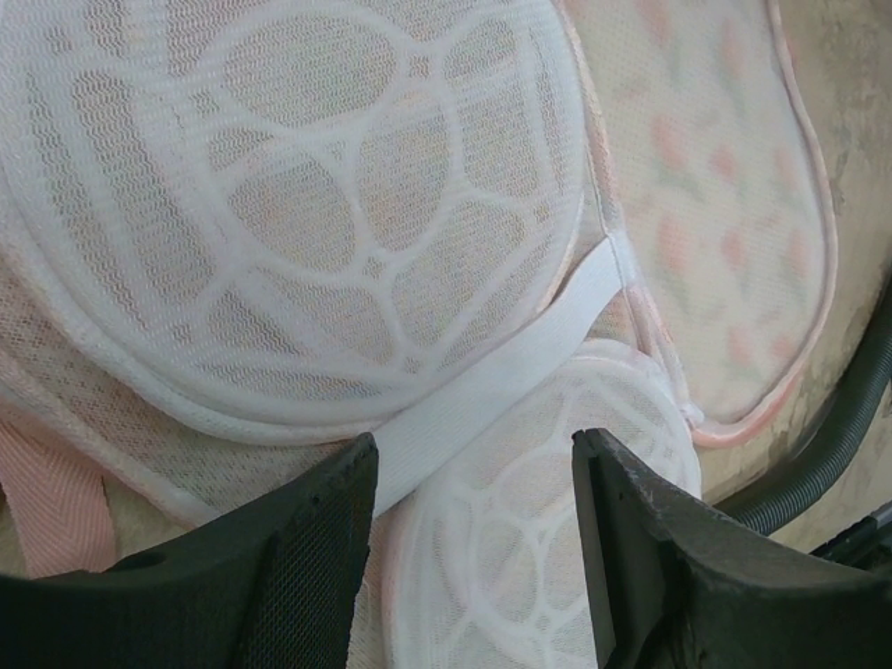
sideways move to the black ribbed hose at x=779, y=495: Right by 15.2 cm
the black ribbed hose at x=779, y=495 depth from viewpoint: 32.5 cm
